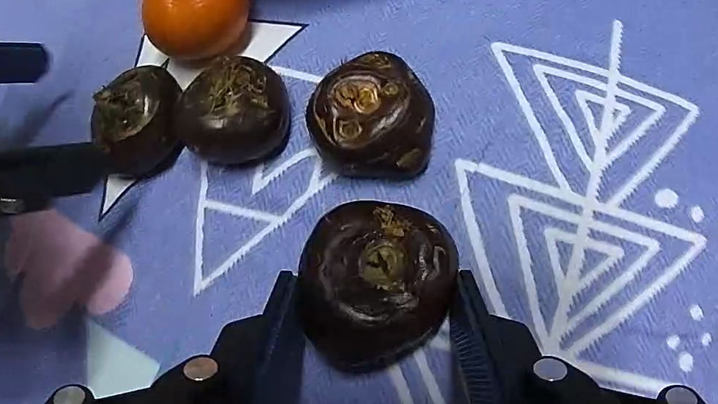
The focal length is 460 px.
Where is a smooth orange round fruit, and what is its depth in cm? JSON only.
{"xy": [196, 4], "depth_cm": 15.3}
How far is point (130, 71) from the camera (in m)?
0.154
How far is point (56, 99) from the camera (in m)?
0.185
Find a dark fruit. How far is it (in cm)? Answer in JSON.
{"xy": [376, 280], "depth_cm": 11.2}
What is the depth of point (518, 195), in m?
0.140
